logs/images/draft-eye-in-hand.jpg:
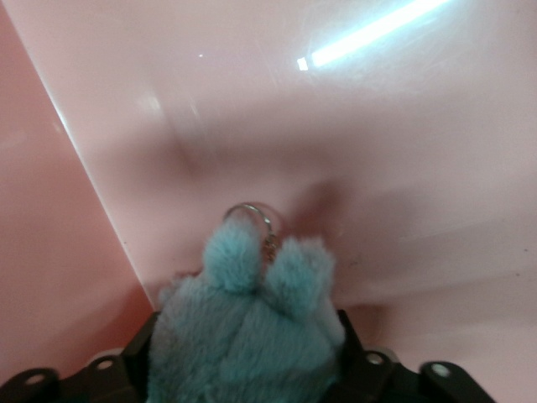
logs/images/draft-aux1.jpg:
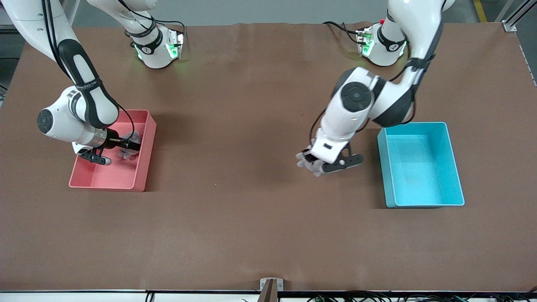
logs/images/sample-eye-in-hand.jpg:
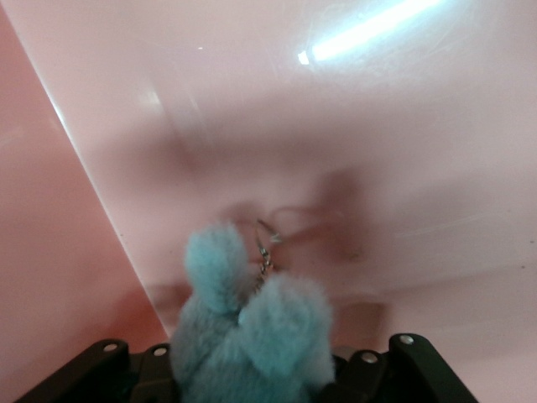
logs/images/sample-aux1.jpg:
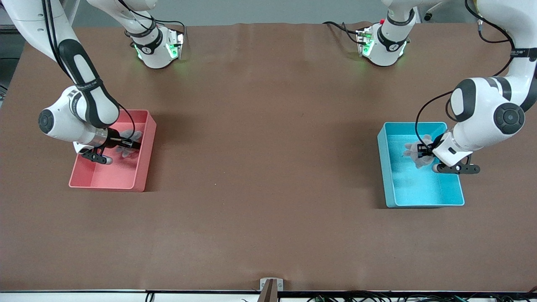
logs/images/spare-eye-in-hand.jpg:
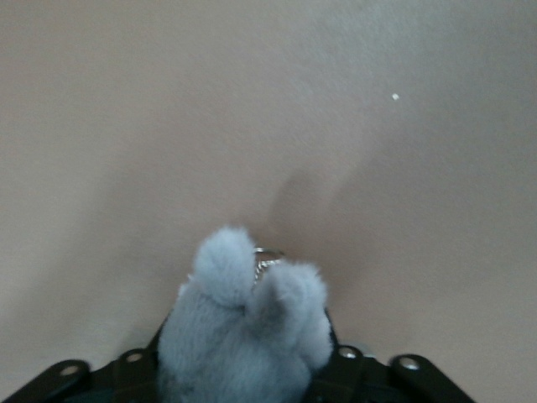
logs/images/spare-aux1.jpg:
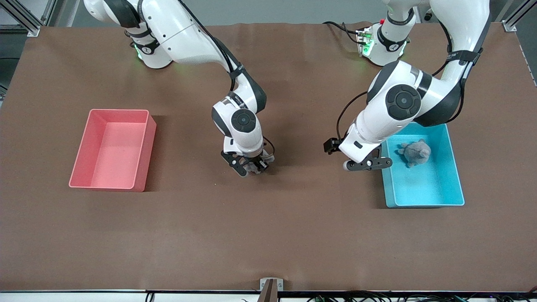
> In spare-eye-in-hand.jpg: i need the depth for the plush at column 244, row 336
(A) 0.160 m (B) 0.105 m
B
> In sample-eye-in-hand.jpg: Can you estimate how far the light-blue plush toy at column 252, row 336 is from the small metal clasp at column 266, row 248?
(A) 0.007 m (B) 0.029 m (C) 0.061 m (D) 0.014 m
C
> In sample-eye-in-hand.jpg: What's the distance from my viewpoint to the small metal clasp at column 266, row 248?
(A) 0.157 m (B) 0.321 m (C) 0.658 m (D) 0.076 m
A
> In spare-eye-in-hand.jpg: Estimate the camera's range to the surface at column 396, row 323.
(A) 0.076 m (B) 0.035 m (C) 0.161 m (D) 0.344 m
C
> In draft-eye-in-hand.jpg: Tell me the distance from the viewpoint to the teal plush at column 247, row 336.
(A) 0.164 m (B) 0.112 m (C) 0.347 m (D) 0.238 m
B
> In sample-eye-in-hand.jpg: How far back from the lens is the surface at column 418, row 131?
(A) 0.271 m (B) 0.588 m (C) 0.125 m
C
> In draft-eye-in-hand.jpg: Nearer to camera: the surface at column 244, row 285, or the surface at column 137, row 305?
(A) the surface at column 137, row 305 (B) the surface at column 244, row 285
B
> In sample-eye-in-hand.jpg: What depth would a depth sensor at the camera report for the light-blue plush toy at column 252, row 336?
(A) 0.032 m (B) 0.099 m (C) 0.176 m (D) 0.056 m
B
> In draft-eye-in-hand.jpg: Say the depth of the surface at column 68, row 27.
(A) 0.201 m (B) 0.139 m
B
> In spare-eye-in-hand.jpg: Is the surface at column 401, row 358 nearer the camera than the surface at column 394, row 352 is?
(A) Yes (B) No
A
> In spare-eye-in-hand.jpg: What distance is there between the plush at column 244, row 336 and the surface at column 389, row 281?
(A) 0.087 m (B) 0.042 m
A
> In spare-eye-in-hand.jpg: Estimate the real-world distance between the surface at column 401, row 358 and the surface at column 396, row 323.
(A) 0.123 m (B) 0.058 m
B
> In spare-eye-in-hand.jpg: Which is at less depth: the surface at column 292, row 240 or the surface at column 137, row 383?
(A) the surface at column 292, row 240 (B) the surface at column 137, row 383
B
